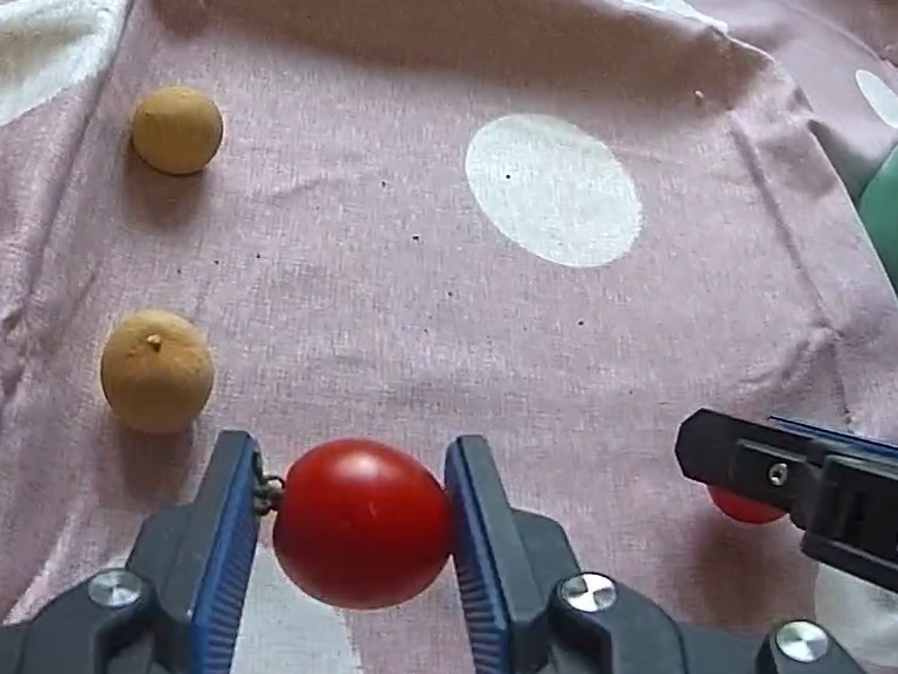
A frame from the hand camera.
Input: A person facing the same way as the camera: which side of the red tomato at 361,521 is the yellow-green fruit at 154,362 on for them, left or right?
Output: Left.
Input: Would it be wrong to say the yellow-green fruit at 154,362 is in the left half of the picture?
Output: No.
Input: With fake shallow focus locked on the nearest part of the scene, which of the yellow-green fruit at 154,362 or the red tomato at 361,521 would look crisper?
Output: The red tomato.
Input: A list sorted from nearest to farthest from the camera puts the yellow-green fruit at 154,362 before the red tomato at 361,521. Is that order wrong or correct?
Output: Wrong.
Input: If this photo were flipped upside down, would the yellow-green fruit at 154,362 appear above the red tomato at 361,521?
Output: No.
